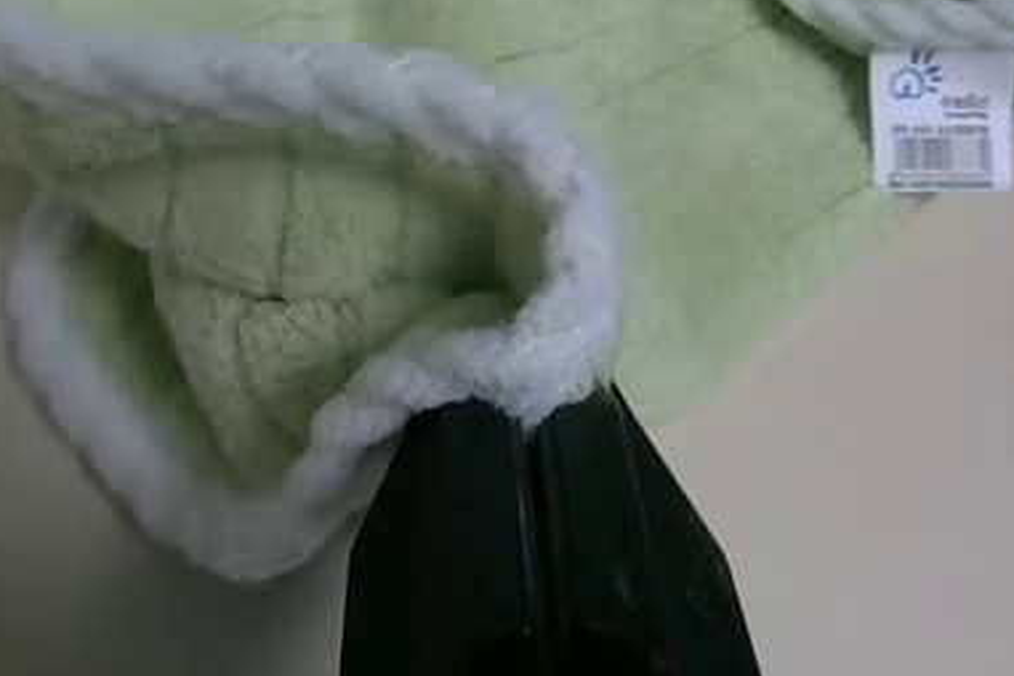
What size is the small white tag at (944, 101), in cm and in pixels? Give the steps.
Actual size: about 2.1 cm
Opposite edges: (944, 51), (944, 190)
Size in pixels = 190 - 51 = 139 px
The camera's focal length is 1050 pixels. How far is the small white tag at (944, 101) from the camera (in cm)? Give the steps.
Depth = focal length * actual size / size in pixels = 1050 * 2.1 / 139 = 15.9 cm
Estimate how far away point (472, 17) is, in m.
0.141
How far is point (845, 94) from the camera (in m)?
0.167
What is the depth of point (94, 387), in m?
0.129
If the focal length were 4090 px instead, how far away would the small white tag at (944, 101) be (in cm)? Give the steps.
Depth = focal length * actual size / size in pixels = 4090 * 2.1 / 139 = 61.8 cm
